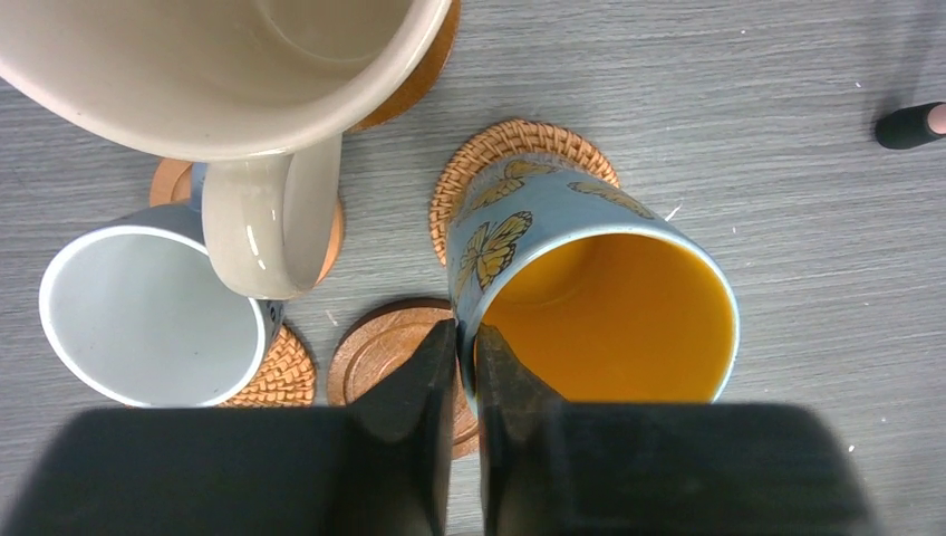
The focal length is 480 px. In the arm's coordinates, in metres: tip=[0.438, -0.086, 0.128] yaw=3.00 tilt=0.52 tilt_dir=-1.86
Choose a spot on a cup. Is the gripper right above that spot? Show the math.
Cup: at (189, 103)
Spot straight below the gripper: (448, 236)
Error right in the picture ≈ -0.055 m
Error up in the picture ≈ 0.068 m
Picture right, in the arm's axes = (cos(yaw), sin(yaw)) = (cos(3.00), sin(3.00)) = (-0.990, 0.141)
Picture up, in the arm's axes = (-sin(yaw), cos(yaw)) = (-0.141, -0.990)
Move = error right · picture right + error up · picture up = -0.055 · (-0.990, 0.141) + 0.068 · (-0.141, -0.990) = (0.045, -0.075) m
Target = tip + move = (0.438, -0.086) + (0.045, -0.075) = (0.483, -0.161) m
Length of the move = √(0.045² + (-0.075)²) = 0.087 m
Lined up (within 0.02 m)? 0.087 ≥ 0.02, so no
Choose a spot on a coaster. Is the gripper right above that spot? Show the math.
Coaster: at (517, 136)
Spot straight below the gripper: (448, 236)
Error right in the picture ≈ 0.034 m
Error up in the picture ≈ 0.048 m
Picture right, in the arm's axes = (cos(yaw), sin(yaw)) = (cos(3.00), sin(3.00)) = (-0.990, 0.141)
Picture up, in the arm's axes = (-sin(yaw), cos(yaw)) = (-0.141, -0.990)
Move = error right · picture right + error up · picture up = 0.034 · (-0.990, 0.141) + 0.048 · (-0.141, -0.990) = (-0.040, -0.043) m
Target = tip + move = (0.438, -0.086) + (-0.040, -0.043) = (0.398, -0.129) m
Length of the move = √((-0.040)² + (-0.043)²) = 0.059 m
Lined up (within 0.02 m)? 0.059 ≥ 0.02, so no
